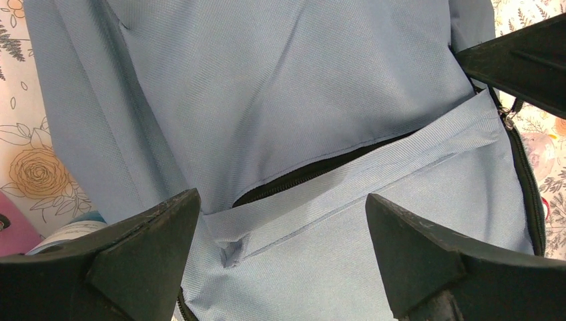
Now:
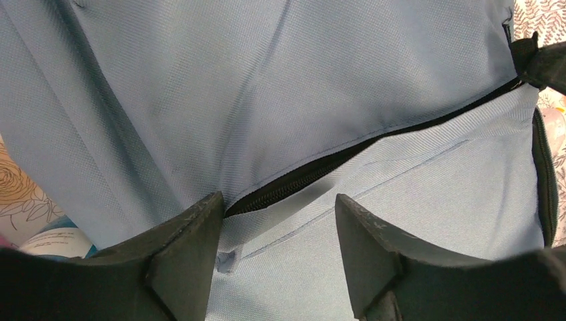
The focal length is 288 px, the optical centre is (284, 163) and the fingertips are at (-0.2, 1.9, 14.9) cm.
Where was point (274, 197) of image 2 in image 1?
[279, 192]
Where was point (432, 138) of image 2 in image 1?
[416, 144]
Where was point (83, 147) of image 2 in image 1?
[114, 144]
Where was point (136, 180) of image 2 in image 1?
[156, 173]
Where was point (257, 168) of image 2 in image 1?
[263, 167]
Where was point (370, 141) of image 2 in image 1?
[363, 150]
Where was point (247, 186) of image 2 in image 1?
[254, 181]
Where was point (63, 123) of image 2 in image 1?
[100, 123]
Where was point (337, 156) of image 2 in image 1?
[333, 160]
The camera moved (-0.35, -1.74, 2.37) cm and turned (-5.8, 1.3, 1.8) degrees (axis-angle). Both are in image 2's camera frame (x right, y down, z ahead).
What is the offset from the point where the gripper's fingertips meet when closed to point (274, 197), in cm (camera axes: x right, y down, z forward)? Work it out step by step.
In image 1: (279, 192)
Lens distortion: small
Without the rotation = (279, 192) rotated by (5.8, -1.3, -1.8) degrees = (273, 163)
Shift in y = 163 - 197 = -34 px
Pixels from centre = 163 - 163 = 0 px
Depth = (focal length * move down - pixels from centre * move ahead) / shift = (288 * (-1.74) - 0 * 2.37) / (-34) = (-501.12 - 0) / (-34) = -501.12 / (-34) = 14.7 cm
Right of the camera = (x - centre x) * depth / focal length = (274 - 284) * 14.7 / 288 = -0.5 cm
Down from the camera = (y - centre y) * depth / focal length = (197 - 163) * 14.7 / 288 = 1.7 cm
Offset = (right, down, depth) - fingertips = (-0.5, 1.7, 14.7) - (-0.2, 1.9, 14.9) = (-0.3, -0.2, -0.2) cm
Is that point where the fingertips would close? yes
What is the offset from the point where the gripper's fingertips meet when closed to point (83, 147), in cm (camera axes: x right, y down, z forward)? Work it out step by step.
In image 1: (114, 144)
Lens distortion: small
Without the rotation = (114, 144) rotated by (5.8, -1.3, -1.8) degrees = (102, 120)
Shift in y = 120 - 147 = -27 px
Pixels from centre = 120 - 163 = -43 px
Depth = (focal length * move down - pixels from centre * move ahead) / shift = (288 * (-1.74) - (-43) * 2.37) / (-27) = (-501.12 - (-101.91)) / (-27) = -399.21 / (-27) = 14.8 cm
Right of the camera: about -10.5 cm
Down from the camera: about -0.8 cm
Offset = (right, down, depth) - fingertips = (-10.5, -0.8, 14.8) - (-0.2, 1.9, 14.9) = (-10.3, -2.7, -0.1) cm
Is that point where the fingertips would close? no
